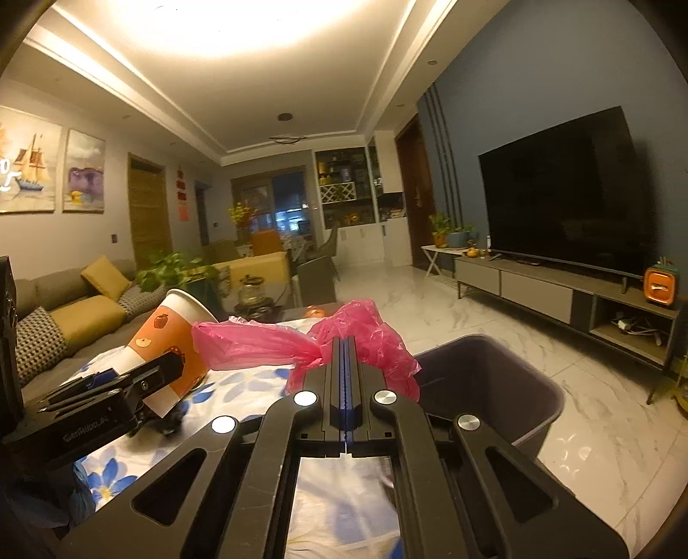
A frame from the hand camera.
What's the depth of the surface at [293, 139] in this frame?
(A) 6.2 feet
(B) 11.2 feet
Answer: (B) 11.2 feet
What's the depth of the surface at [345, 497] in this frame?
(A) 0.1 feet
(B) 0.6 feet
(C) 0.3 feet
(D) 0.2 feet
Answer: (B) 0.6 feet
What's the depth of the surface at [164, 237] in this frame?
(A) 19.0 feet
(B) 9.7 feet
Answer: (B) 9.7 feet
